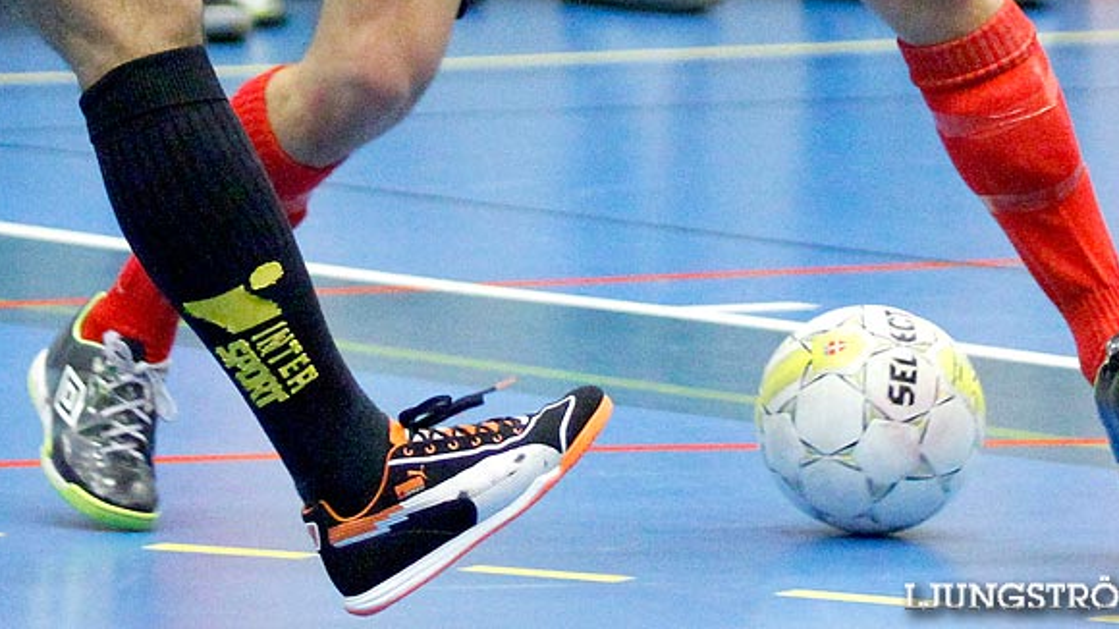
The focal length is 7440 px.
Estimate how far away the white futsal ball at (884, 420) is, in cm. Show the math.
Opposite edges: (754, 416), (985, 416)
Real size ~ 22.6 cm
Size in pixels = 985 - 754 = 231 px
Distance from the camera = focal length * real size / size in pixels = 7440 * 22.6 / 231 = 727.9 cm
